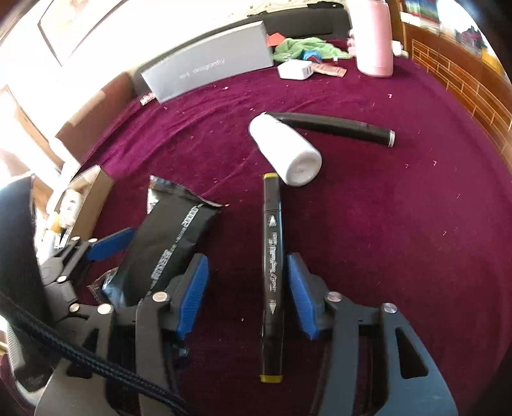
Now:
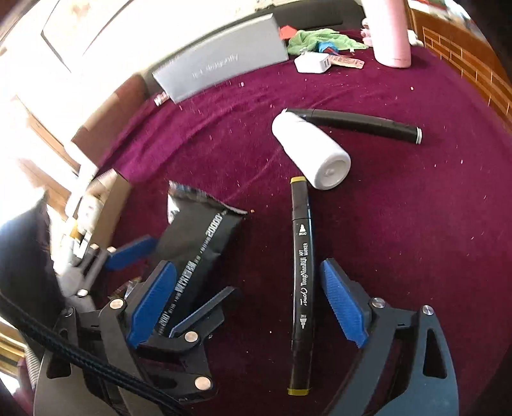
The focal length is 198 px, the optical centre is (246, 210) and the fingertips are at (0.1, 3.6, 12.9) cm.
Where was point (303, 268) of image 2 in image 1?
[272, 256]
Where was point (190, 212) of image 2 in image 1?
[167, 204]
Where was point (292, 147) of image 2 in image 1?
[266, 146]
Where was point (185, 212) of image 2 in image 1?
[163, 204]
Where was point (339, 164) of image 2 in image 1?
[310, 161]
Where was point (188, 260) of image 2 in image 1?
[164, 249]
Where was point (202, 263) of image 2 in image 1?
[177, 252]
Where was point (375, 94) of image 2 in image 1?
[353, 100]
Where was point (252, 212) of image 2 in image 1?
[227, 205]
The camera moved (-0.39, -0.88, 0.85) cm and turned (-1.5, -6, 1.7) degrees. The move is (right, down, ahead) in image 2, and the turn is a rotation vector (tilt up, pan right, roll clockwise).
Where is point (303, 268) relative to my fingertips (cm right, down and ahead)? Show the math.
Match in image 1: (272, 256)
Lens distortion: too large to triangulate
Depth by eye ≈ 10.3 cm
Right of the camera ≈ 3.2 cm
Down from the camera ≈ 3.2 cm
From the fingertips = (right, down, depth) - fingertips = (3.2, 3.2, 10.3) - (0.1, 3.6, 12.9) = (3.1, -0.4, -2.6) cm
Would closing now pinch that exact spot? maybe
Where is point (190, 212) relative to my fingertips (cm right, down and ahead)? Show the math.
Match in image 1: (167, 204)
Lens distortion: small
Without the rotation = (167, 204) rotated by (1.5, 6, -1.7) degrees = (190, 201)
Parallax in y = 201 - 212 = -11 px
Pixels from centre = 201 - 210 = -9 px
Depth = (focal length · move down - pixels from centre · move ahead) / parallax = (198 · (-0.88) - (-9) · 0.85) / (-11) = (-174.24 - (-7.65)) / (-11) = -166.59 / (-11) = 15.1 cm
Right of the camera = (x - centre x) · depth / focal length = (190 - 246) · 15.1 / 198 = -4.3 cm
Down from the camera = (y - centre y) · depth / focal length = (212 - 210) · 15.1 / 198 = 0.2 cm
From the fingertips = (right, down, depth) - fingertips = (-4.3, 0.2, 15.1) - (0.1, 3.6, 12.9) = (-4.4, -3.4, 2.2) cm
Would closing now pinch that exact spot? no
